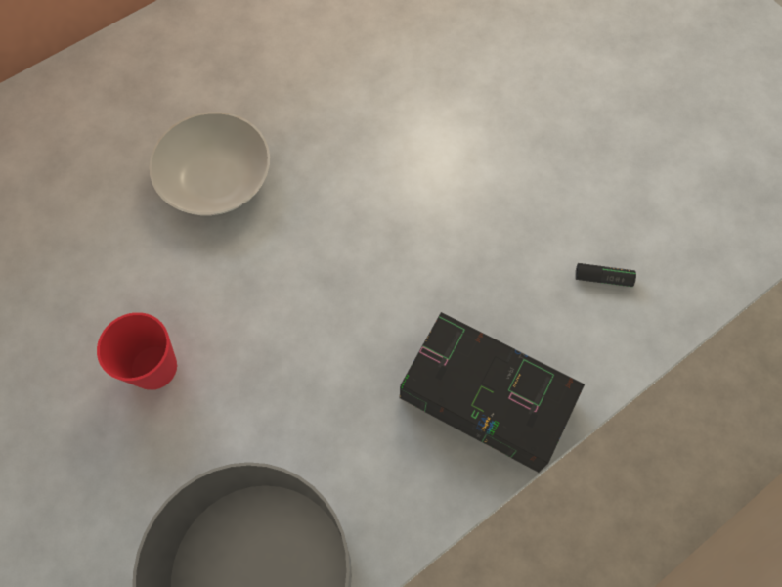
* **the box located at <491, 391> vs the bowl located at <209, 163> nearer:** the box
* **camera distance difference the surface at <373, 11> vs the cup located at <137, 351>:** 0.213 m
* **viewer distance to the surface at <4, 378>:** 0.886 m
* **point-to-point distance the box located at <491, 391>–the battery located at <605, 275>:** 0.222 m
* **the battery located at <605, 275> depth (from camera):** 0.919 m
